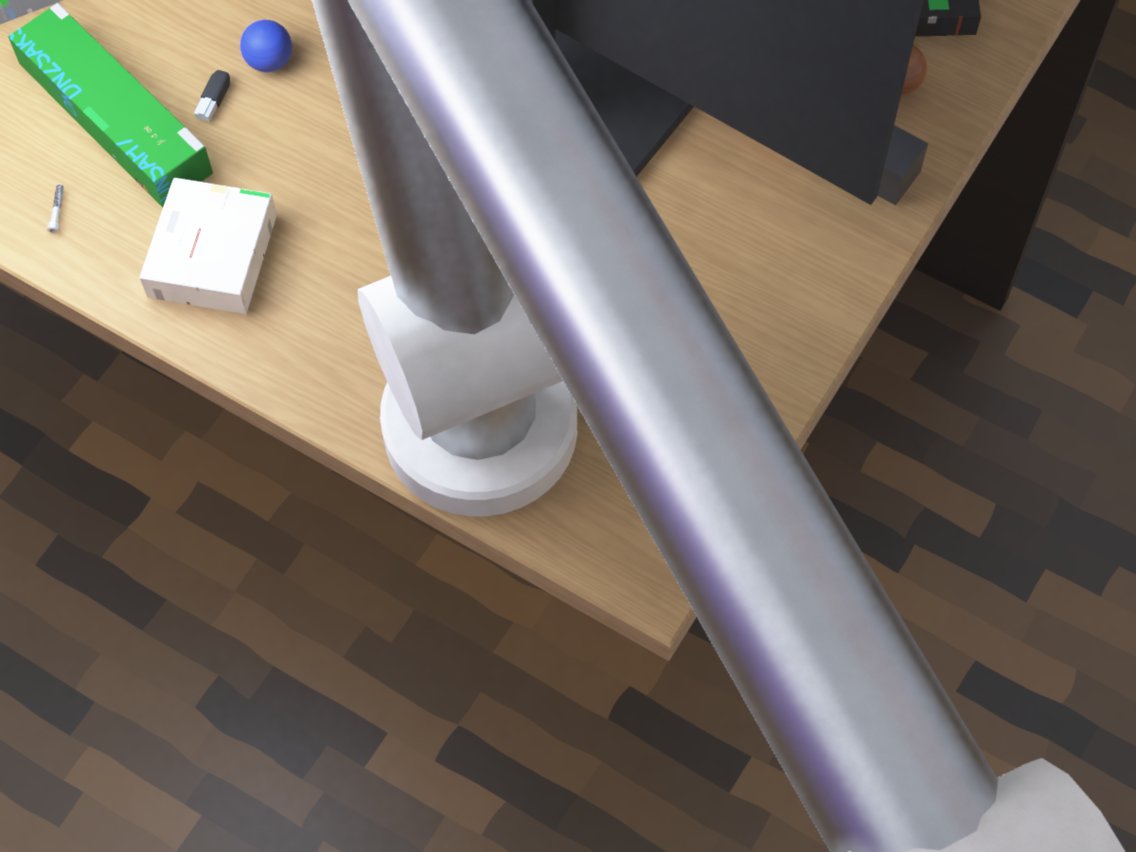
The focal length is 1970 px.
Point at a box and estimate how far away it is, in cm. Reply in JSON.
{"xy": [209, 245], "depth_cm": 142.2}
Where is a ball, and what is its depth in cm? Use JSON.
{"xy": [266, 45], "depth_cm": 149.5}
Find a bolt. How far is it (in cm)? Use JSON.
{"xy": [56, 211], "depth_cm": 146.2}
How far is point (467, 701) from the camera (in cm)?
200.5
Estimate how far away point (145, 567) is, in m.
2.08
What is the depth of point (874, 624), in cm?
85.0
